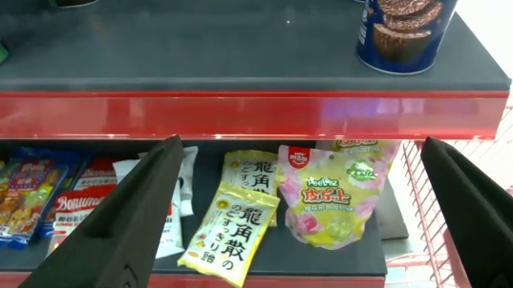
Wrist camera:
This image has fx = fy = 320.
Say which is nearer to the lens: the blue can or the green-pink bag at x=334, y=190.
the blue can
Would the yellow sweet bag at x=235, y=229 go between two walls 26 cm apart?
yes
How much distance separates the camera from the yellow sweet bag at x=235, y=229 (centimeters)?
approx. 60.6 cm
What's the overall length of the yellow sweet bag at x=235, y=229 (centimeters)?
approx. 18.0 cm
